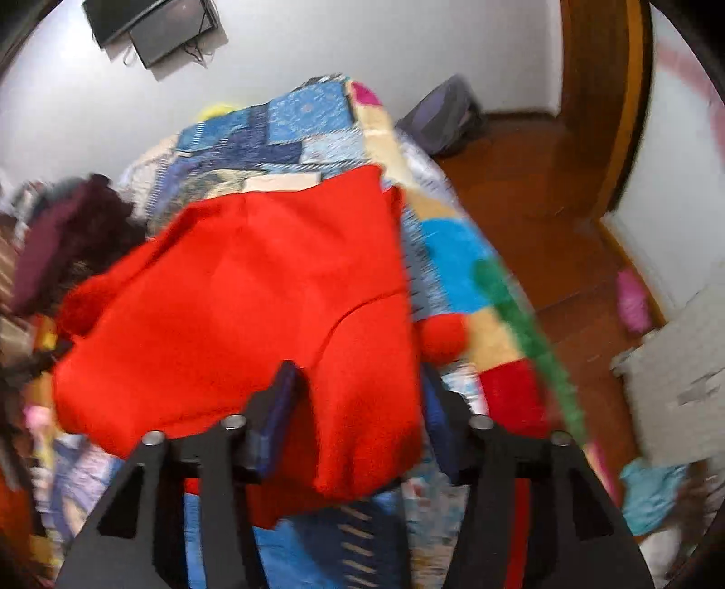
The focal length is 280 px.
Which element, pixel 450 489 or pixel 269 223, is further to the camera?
pixel 269 223

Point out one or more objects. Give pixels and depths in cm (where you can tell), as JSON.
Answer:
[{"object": "red garment", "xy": [236, 295]}, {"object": "wooden floor", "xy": [544, 204], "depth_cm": 91.9}, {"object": "bedspread", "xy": [317, 544]}]

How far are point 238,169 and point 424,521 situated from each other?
1.671ft

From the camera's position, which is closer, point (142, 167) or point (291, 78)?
point (142, 167)

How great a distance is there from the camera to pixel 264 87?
40.26 inches

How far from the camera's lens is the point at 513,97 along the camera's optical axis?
3.890 ft

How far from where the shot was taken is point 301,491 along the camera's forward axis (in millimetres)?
95

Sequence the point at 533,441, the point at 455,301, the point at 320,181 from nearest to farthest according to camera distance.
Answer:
1. the point at 533,441
2. the point at 455,301
3. the point at 320,181

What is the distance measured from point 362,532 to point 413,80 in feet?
5.455

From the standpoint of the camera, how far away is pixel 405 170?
46.4cm

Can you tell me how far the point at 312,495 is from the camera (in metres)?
0.096

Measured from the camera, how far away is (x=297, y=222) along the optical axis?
183 millimetres

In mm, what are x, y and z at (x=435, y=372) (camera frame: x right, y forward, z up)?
(33, 106, -28)

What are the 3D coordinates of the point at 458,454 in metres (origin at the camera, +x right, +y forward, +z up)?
(0.029, 0.065, -0.043)

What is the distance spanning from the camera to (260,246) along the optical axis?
0.618 ft

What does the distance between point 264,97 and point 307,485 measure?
152.9 cm

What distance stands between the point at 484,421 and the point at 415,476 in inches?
2.36

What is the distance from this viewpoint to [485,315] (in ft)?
0.556
